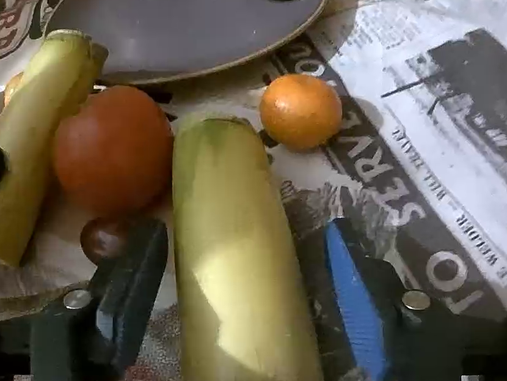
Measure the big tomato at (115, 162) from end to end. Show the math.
True size ≈ 4.6 cm
Endpoints: (98, 92), (127, 212)
Apparent size = √((127 − 98)² + (212 − 92)²) = 123 px
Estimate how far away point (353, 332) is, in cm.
8.2
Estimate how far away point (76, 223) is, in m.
0.147
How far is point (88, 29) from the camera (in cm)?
24.2
